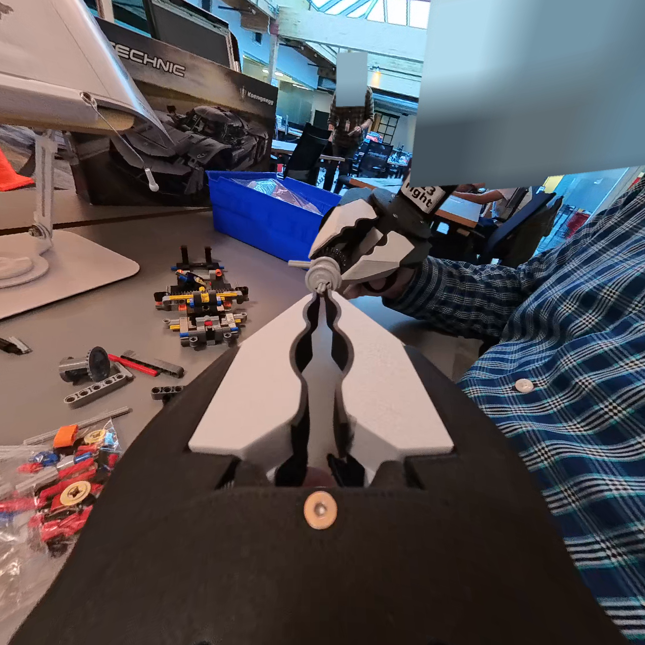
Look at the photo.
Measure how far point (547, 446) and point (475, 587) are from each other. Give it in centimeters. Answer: My estimate is 15.2 cm.
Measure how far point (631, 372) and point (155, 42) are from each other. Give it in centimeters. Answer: My estimate is 70.9 cm.
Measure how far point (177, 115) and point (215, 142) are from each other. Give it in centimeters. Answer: My estimate is 8.1 cm.
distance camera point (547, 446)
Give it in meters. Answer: Estimated at 0.150 m.
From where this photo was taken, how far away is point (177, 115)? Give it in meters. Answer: Maybe 0.507 m.
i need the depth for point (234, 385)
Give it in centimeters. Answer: Its depth is about 8.0 cm.
